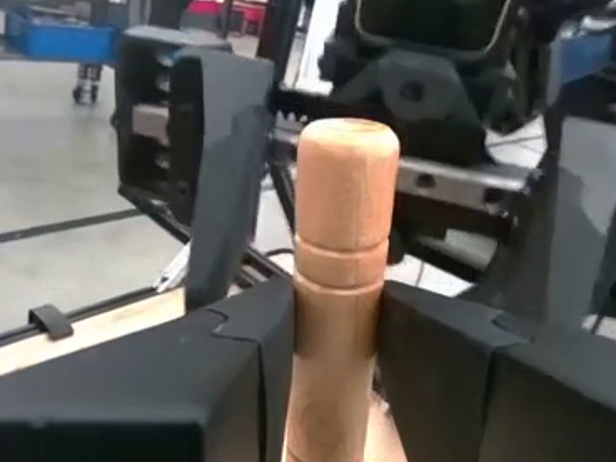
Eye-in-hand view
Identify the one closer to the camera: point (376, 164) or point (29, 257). point (376, 164)
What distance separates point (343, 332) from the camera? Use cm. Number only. 9.8
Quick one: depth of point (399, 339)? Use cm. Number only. 8.9
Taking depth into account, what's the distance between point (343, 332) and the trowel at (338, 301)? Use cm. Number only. 0.7
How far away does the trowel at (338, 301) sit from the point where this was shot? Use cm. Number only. 9.6
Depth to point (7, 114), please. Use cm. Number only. 310.4
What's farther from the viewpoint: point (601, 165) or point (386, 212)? point (601, 165)
